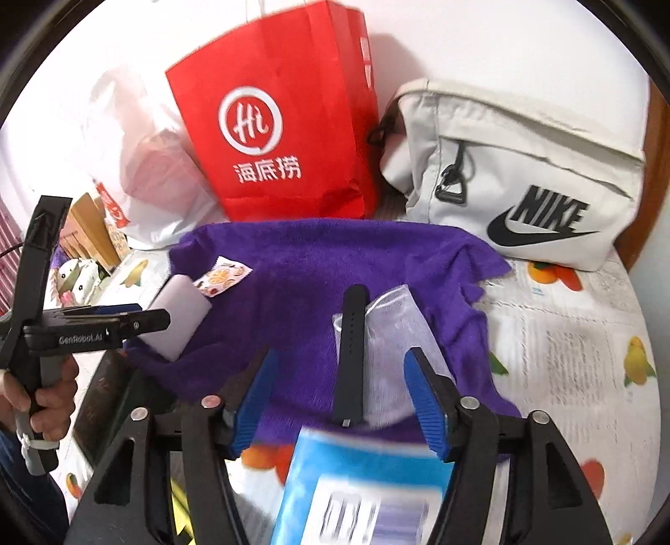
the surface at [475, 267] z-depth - 22.8 centimeters.
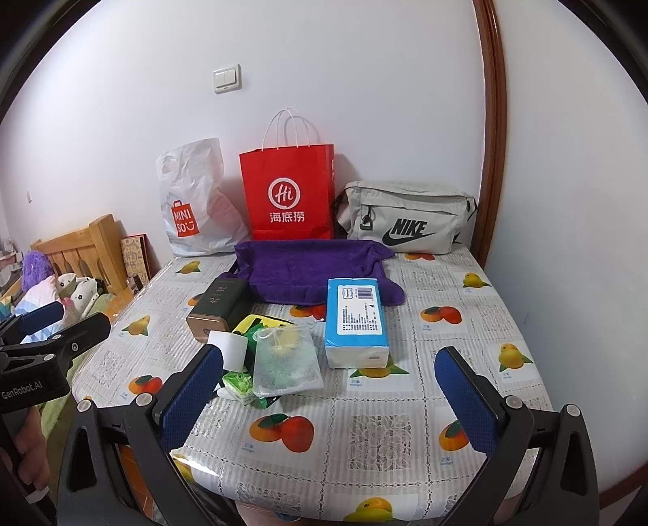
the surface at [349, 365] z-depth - 35.3 centimeters.
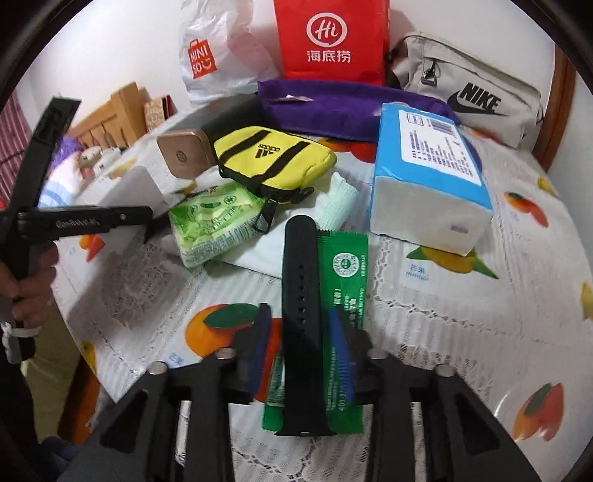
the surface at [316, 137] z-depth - 26.8 centimeters.
